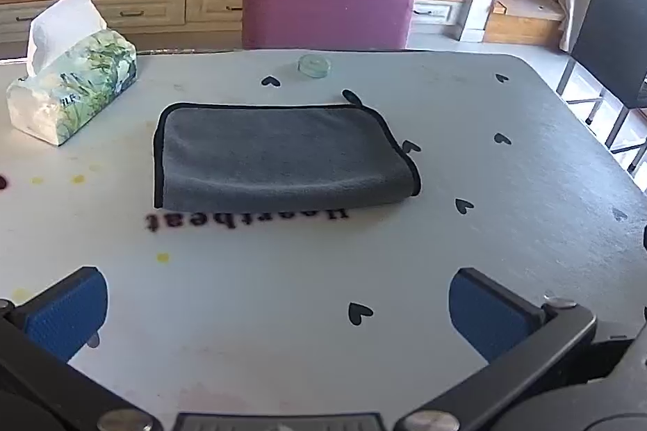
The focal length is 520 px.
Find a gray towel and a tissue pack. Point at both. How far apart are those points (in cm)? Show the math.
Gray towel: at (219, 157), depth ≈ 58.7 cm
Tissue pack: at (80, 81), depth ≈ 58.9 cm
Difference in the image plane ≈ 19.3 cm
Depth difference = 58.9 − 58.7 = 0.2 cm
Distance = √(difference in the image plane² + depth difference²) = √(19.3² + 0.2²) = 19.3 cm
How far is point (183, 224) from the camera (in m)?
0.522
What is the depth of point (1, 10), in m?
2.003
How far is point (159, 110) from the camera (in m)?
0.665
